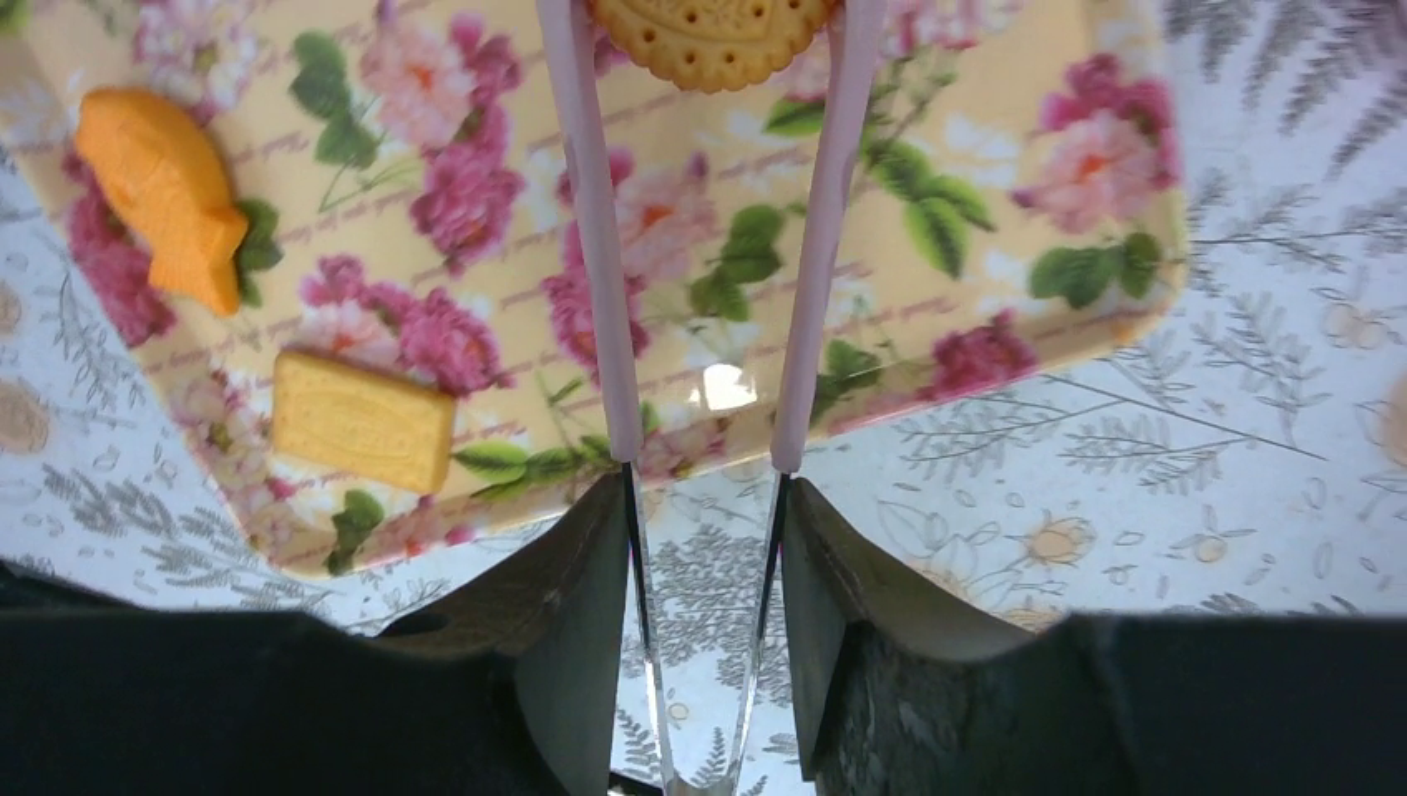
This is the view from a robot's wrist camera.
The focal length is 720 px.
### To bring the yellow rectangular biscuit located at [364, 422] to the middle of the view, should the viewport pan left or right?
left

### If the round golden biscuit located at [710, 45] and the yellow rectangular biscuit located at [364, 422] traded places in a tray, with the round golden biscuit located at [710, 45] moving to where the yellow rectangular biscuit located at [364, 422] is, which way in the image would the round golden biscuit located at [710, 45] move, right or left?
left

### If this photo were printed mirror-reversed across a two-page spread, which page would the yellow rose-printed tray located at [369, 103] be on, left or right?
right

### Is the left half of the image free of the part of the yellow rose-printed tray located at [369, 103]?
no

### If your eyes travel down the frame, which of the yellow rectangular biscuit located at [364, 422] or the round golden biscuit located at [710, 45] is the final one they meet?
the yellow rectangular biscuit

